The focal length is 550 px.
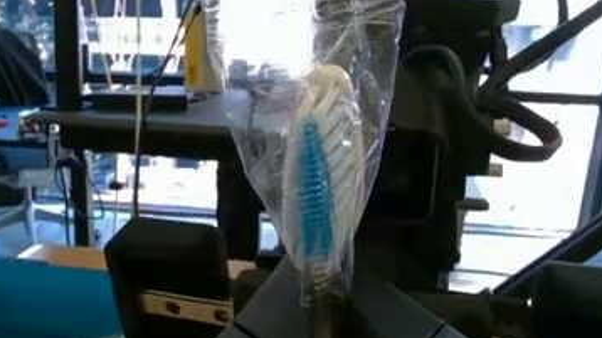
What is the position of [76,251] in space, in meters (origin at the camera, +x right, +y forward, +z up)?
(-0.315, 0.739, -0.116)

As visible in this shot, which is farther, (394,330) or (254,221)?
(254,221)

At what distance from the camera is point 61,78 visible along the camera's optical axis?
38.23 inches

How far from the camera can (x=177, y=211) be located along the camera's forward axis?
3223mm

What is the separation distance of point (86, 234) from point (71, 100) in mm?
1236

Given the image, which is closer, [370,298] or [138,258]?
[370,298]

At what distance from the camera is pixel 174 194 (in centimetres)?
320.7

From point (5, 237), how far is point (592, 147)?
3.303 m

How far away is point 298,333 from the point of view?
0.235 ft

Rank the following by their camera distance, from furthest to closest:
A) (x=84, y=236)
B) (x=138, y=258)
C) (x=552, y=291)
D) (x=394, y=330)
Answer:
(x=84, y=236)
(x=138, y=258)
(x=552, y=291)
(x=394, y=330)

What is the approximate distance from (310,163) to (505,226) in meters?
3.497

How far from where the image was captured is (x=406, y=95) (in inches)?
7.10

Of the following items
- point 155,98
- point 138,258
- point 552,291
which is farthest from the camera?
point 155,98

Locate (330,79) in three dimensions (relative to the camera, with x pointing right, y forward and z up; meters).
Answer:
(0.005, 0.098, 0.016)

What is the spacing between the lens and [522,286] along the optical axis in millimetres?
518

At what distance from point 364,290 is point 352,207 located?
0.048ft

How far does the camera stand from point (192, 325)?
20.1cm

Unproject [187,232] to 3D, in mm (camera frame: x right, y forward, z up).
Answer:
(-41, 195, -23)

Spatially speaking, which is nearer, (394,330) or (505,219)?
(394,330)

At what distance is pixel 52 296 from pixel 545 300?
1.563 feet

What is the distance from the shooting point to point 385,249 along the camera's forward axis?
0.193 metres

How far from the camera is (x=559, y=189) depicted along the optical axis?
3.278 meters

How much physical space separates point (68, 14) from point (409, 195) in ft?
3.037
